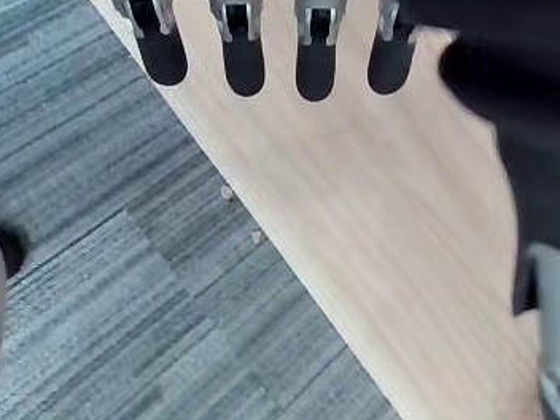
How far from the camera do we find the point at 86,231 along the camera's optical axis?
1.810 feet

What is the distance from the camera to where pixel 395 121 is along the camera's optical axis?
0.596 metres

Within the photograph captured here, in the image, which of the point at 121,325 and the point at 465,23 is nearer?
the point at 465,23

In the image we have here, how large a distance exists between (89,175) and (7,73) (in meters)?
0.141

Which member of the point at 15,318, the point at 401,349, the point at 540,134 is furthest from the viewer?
the point at 401,349

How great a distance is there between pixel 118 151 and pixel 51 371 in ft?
0.802

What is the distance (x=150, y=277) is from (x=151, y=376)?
10.8 cm

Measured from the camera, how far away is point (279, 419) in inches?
23.79

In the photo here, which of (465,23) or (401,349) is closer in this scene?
(465,23)

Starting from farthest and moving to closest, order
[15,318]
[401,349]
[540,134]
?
1. [401,349]
2. [15,318]
3. [540,134]

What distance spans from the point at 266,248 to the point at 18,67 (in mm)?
351

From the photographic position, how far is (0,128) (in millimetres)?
532

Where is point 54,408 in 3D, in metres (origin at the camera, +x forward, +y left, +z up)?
(0.533, 0.233, -0.204)

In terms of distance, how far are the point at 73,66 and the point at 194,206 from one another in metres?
0.213

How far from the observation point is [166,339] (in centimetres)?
57.0

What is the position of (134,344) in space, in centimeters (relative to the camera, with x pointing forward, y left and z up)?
(56.0, 16.1, -14.8)

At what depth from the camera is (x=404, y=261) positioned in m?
0.592

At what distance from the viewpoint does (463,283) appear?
614mm

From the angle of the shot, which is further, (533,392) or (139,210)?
(533,392)

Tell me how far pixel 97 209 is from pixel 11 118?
134 mm

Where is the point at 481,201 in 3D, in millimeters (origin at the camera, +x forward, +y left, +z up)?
(630, -267, 13)

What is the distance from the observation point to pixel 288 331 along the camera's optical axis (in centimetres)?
61.5

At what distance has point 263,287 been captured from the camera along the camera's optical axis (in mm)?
609
